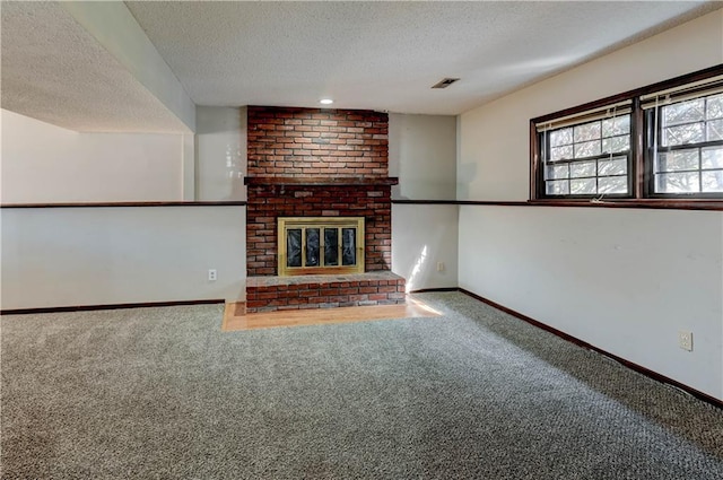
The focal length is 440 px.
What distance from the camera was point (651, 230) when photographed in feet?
9.32

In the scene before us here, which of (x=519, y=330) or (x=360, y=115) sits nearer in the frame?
(x=519, y=330)

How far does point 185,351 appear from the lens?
3277mm

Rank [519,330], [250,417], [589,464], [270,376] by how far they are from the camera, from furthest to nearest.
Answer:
[519,330]
[270,376]
[250,417]
[589,464]

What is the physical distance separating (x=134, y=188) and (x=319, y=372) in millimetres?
3067

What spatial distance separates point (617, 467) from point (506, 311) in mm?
2604

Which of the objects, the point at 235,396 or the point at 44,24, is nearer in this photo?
the point at 44,24

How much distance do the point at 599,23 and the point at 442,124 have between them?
286 centimetres

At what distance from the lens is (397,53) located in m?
3.18

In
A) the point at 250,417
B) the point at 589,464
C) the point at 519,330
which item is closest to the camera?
the point at 589,464

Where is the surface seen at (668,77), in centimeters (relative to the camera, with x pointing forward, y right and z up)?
(275, 191, 101)

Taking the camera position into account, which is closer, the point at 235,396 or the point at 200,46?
the point at 235,396

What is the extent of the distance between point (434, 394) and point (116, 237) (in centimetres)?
369

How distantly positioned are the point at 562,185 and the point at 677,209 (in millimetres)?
1252

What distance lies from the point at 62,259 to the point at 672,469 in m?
5.11

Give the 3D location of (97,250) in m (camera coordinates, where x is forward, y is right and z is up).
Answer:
(4.54, -2.71, -0.10)

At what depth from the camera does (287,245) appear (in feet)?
16.4

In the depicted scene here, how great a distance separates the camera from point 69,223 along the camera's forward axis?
4461 millimetres

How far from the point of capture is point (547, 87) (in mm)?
3852

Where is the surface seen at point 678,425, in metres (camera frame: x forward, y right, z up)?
(2.22, 1.59, -0.93)

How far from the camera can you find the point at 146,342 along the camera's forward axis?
11.4 ft

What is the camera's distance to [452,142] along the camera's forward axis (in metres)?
5.50

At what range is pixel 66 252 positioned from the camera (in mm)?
4473
